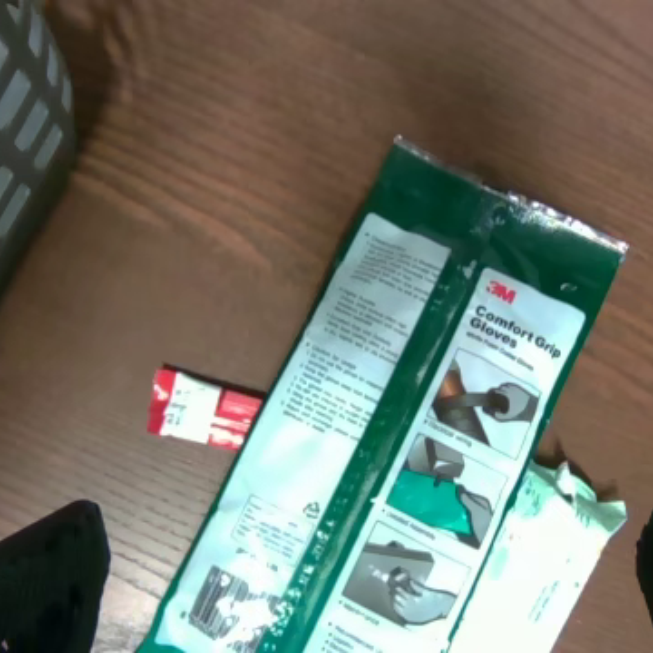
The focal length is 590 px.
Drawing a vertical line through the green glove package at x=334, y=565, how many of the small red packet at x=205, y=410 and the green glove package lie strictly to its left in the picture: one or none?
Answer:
One.
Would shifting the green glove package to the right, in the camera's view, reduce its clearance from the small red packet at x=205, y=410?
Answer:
No.
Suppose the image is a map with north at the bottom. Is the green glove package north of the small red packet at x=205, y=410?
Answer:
Yes.
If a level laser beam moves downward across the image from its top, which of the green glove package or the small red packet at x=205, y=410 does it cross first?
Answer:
The small red packet.
